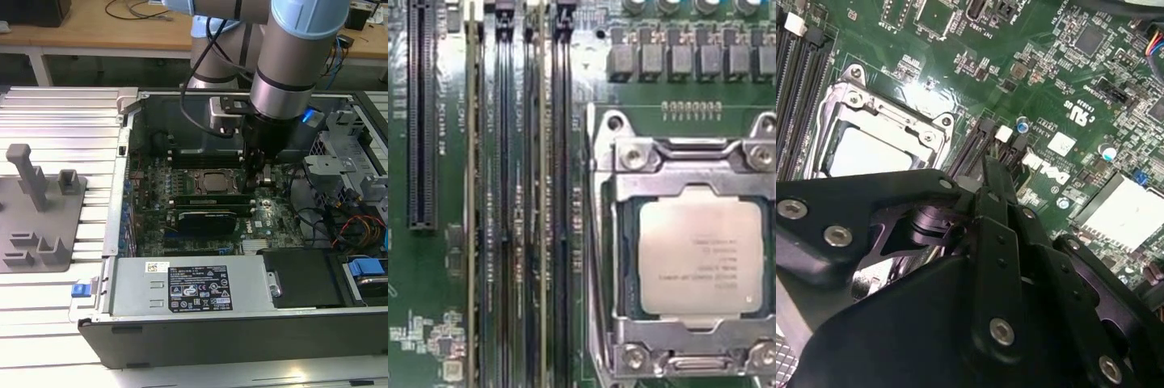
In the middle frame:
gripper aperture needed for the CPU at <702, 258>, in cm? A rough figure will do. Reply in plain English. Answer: The CPU at <702, 258> measures 4 cm across.
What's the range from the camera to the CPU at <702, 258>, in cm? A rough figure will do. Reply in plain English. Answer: The z-distance from the camera to the CPU at <702, 258> is 20 cm.
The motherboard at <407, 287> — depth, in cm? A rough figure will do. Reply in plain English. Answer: In this image, the depth of the motherboard at <407, 287> is roughly 20 cm.
